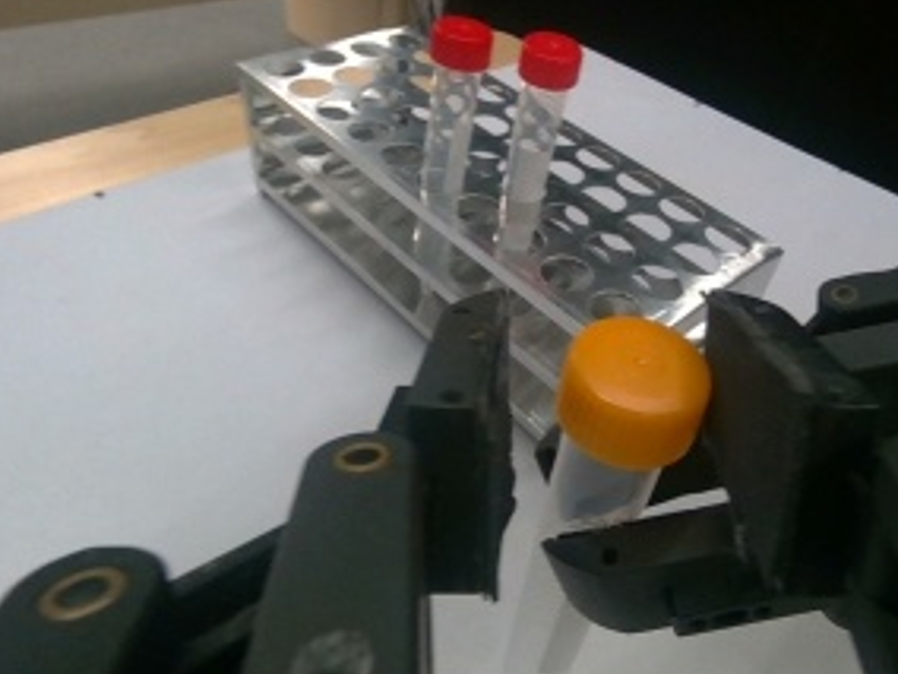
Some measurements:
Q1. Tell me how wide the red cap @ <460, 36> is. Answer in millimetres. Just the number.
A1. 20

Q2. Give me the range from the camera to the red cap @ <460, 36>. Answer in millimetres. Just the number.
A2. 226

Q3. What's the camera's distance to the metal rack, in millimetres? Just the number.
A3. 257

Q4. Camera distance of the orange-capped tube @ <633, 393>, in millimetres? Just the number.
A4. 93

